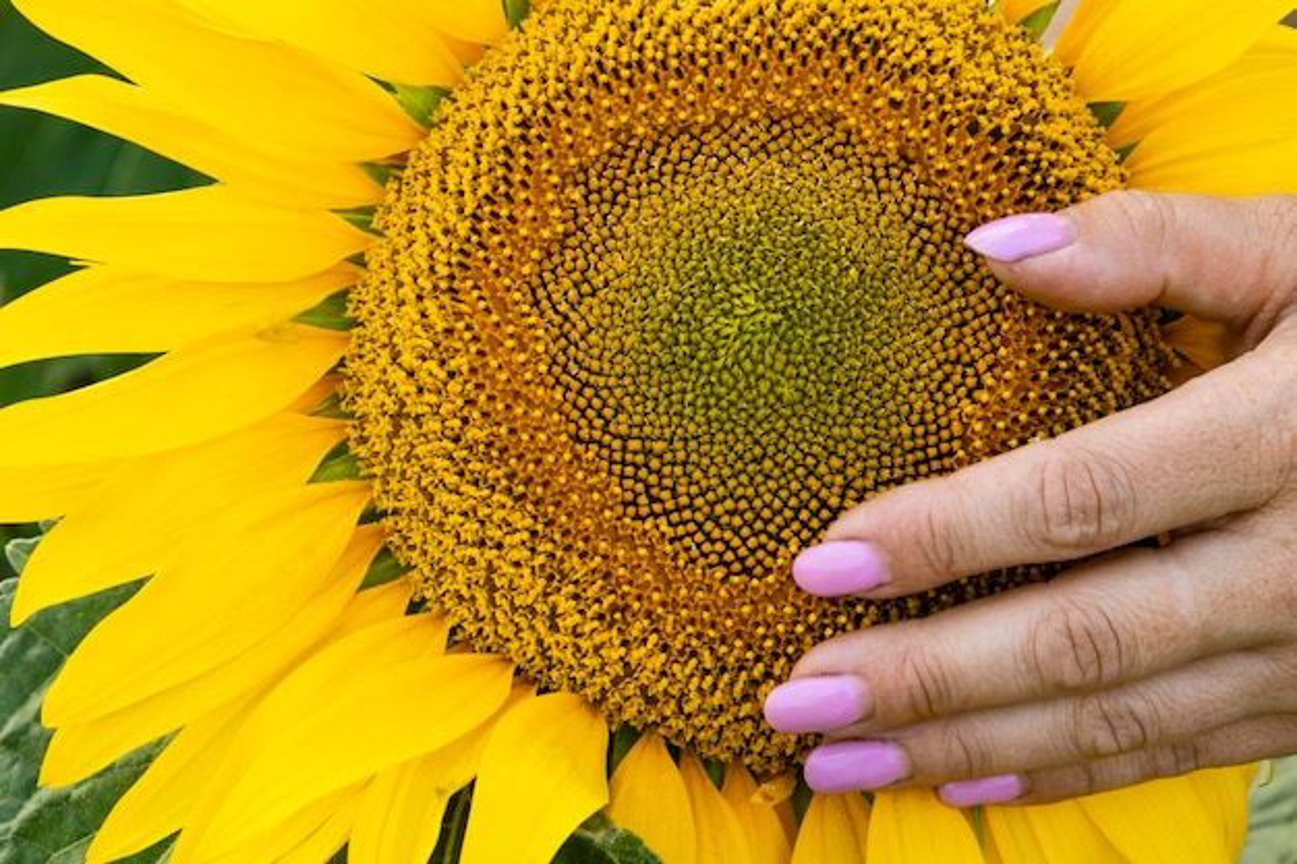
[request] I'd like the distance from the camera to the yellow petal at pixel x=220, y=680. Roughly is fine.
[reply] The estimated depth of the yellow petal at pixel x=220, y=680 from the camera is 34 cm.
[request] How much distance lies between the yellow petal at pixel x=220, y=680 and pixel x=929, y=54, point to point? Roughly is fine.
[reply] Between the yellow petal at pixel x=220, y=680 and pixel x=929, y=54, the distance is 15 cm.
[request] Can you tell how far pixel x=224, y=340 is from the camera? Roughly is fine.
[reply] Pixel x=224, y=340 has a depth from the camera of 34 cm.
[request] how far away is pixel x=1121, y=119 from the camera in this shot
Roughly is fine.
[reply] The range from the camera to pixel x=1121, y=119 is 34 cm.
